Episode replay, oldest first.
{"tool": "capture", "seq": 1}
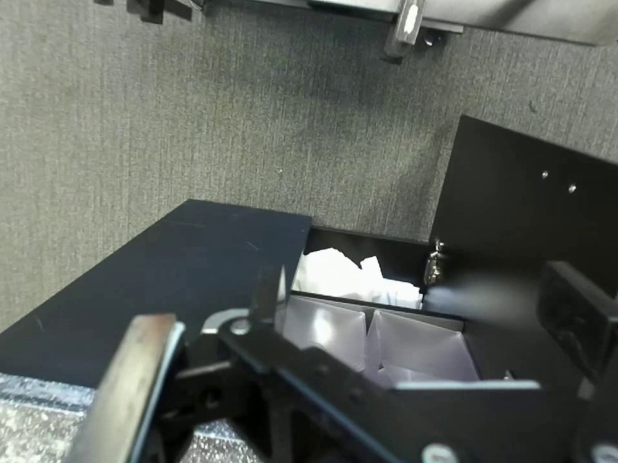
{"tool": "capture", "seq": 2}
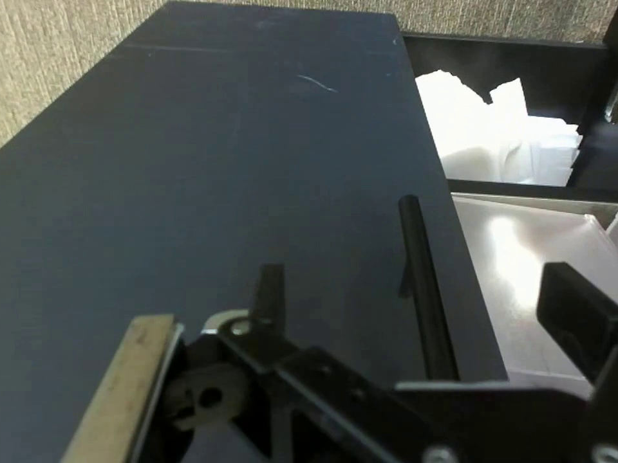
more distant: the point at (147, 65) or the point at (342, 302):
point at (147, 65)
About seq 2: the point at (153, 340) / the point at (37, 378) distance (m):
0.11
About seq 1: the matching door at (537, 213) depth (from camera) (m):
0.58
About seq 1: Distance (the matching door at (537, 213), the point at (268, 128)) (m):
0.76
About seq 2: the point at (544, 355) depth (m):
0.28
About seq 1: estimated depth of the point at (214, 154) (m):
1.22
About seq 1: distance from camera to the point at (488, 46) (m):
1.08
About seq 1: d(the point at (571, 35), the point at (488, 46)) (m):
0.76
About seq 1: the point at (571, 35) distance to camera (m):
0.39
